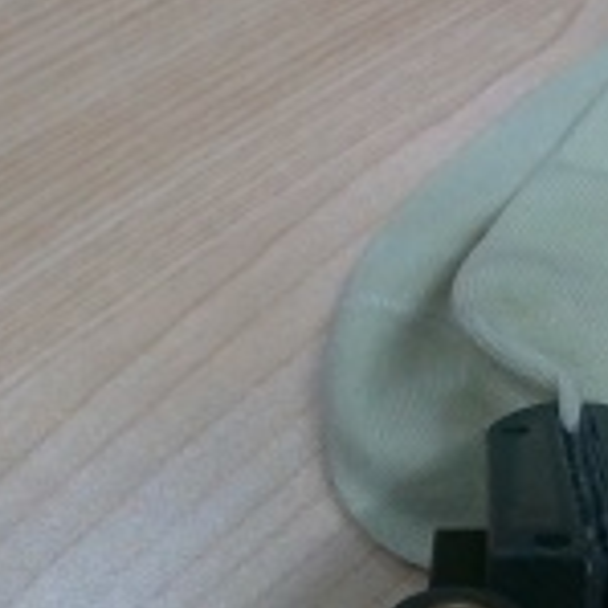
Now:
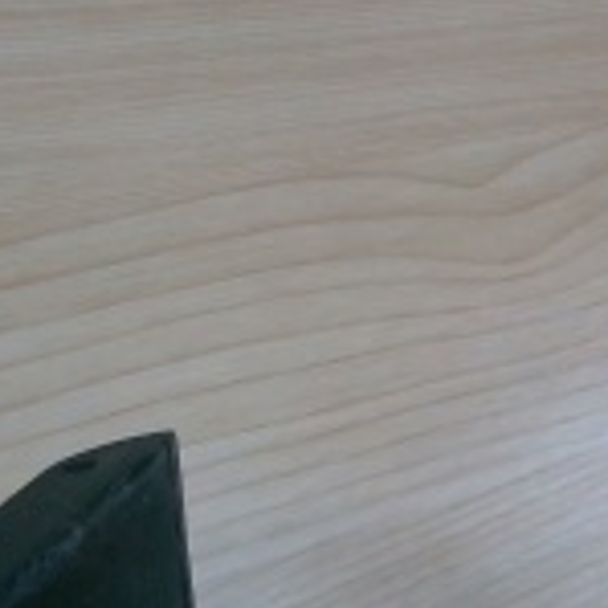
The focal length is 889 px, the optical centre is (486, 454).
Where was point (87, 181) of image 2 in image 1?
out of view
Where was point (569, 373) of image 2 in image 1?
out of view
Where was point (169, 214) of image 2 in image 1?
out of view
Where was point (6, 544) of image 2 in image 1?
on the gripper
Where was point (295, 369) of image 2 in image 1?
out of view
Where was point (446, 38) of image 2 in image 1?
out of view
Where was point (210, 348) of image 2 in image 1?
out of view
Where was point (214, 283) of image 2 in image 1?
out of view
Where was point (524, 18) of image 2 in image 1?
out of view
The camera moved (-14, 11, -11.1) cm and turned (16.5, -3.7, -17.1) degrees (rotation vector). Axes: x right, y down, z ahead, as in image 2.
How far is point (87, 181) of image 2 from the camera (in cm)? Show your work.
Match in image 1: out of view, so can't triangulate
Depth ≈ 18.0 cm
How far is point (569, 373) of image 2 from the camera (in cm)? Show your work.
Match in image 1: out of view, so can't triangulate
Depth ≈ 16.8 cm
